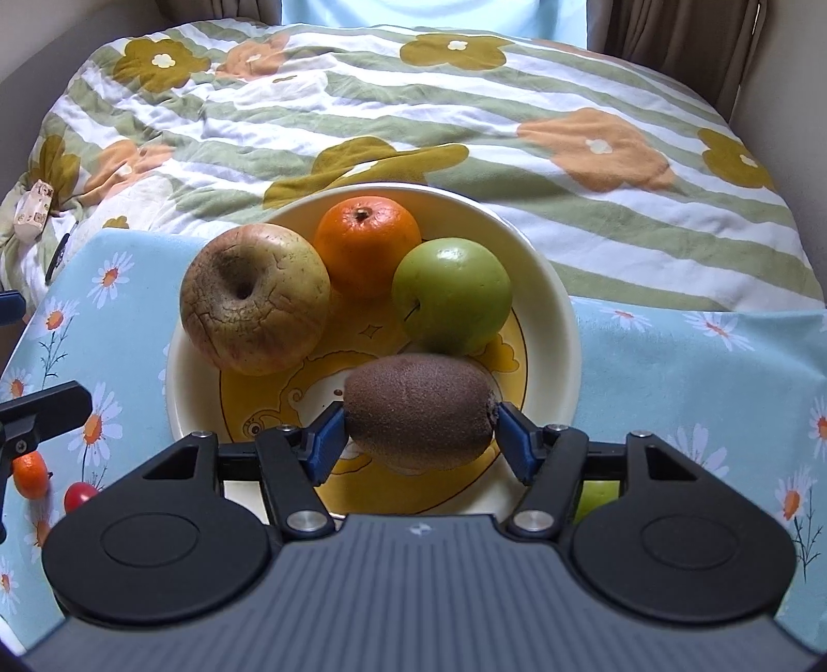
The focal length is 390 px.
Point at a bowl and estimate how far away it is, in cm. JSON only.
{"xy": [532, 360], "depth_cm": 18.2}
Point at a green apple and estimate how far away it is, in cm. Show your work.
Location: (452, 288)
Edges: (392, 287), (511, 304)
Span in pixels = sqrt((511 - 392)^2 + (304 - 287)^2) = 120 px
Physical span: about 5.4 cm
Depth = focal length * physical span / span in pixels = 390 * 5.4 / 120 = 17.6 cm
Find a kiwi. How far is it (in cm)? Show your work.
Location: (420, 411)
Edges: (345, 418), (495, 405)
Span in pixels = sqrt((495 - 345)^2 + (418 - 405)^2) = 151 px
Physical span: about 5.2 cm
Depth = focal length * physical span / span in pixels = 390 * 5.2 / 151 = 13.4 cm
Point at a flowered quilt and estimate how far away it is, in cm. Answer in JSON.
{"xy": [194, 129], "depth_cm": 71.4}
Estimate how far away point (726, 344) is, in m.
0.197
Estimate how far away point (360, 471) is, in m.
0.166
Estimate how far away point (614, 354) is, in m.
0.197
